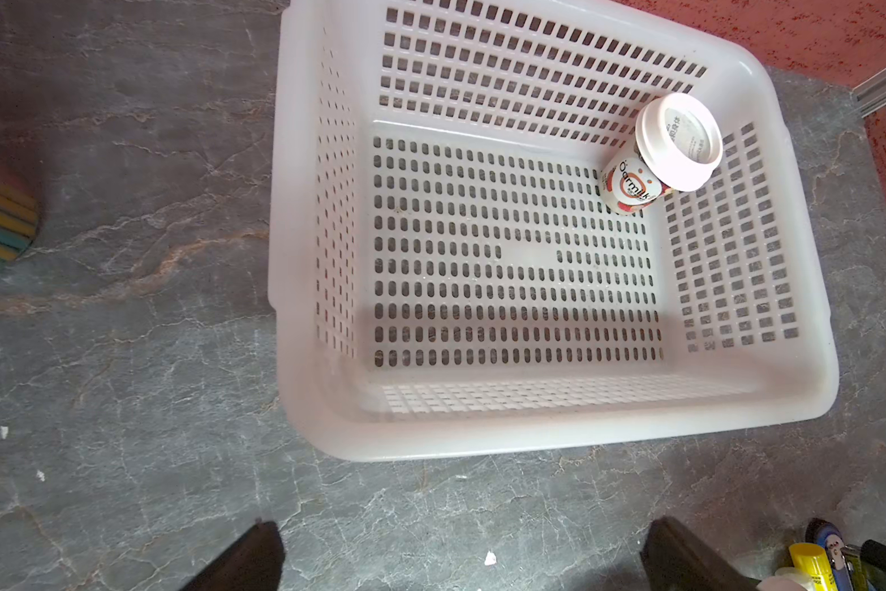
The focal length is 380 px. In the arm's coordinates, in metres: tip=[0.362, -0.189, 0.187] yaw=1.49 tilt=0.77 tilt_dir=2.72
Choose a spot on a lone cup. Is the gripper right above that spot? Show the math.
Lone cup: pixel (672, 144)
Where the gripper would land: (383, 467)
Error right in the picture: about 0.186 m
Error up in the picture: about 0.210 m
Picture right, in the arm's axes = (cos(yaw), sin(yaw)) = (cos(1.49), sin(1.49)) = (0.081, 0.997)
Picture up, in the arm's axes = (-sin(yaw), cos(yaw)) = (-0.997, 0.081)
Move = error right * picture right + error up * picture up = 0.186 * (0.081, 0.997) + 0.210 * (-0.997, 0.081) = (-0.194, 0.202) m
Goal = tip + move = (0.362, -0.189) + (-0.194, 0.202) = (0.168, 0.013) m
Length of the move = sqrt((-0.194)^2 + 0.202^2) = 0.280 m
Lined up (within 0.02 m)? 0.280 >= 0.02, so no
